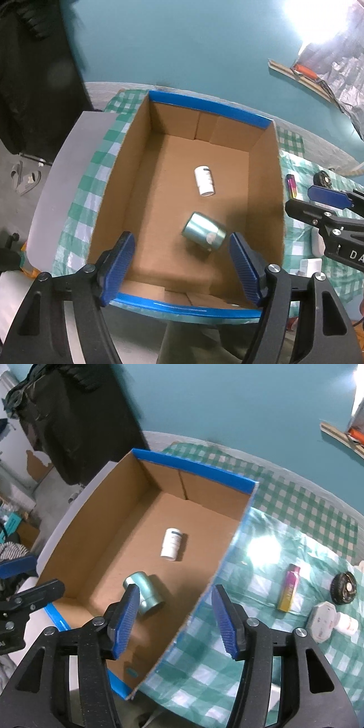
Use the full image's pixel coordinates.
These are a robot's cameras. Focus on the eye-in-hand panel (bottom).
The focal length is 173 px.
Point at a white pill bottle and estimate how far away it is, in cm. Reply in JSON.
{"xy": [172, 543], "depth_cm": 27.6}
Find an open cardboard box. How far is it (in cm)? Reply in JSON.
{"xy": [226, 554], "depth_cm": 16.9}
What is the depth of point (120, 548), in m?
0.325
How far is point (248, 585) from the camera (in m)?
0.250
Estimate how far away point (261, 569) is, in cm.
25.4
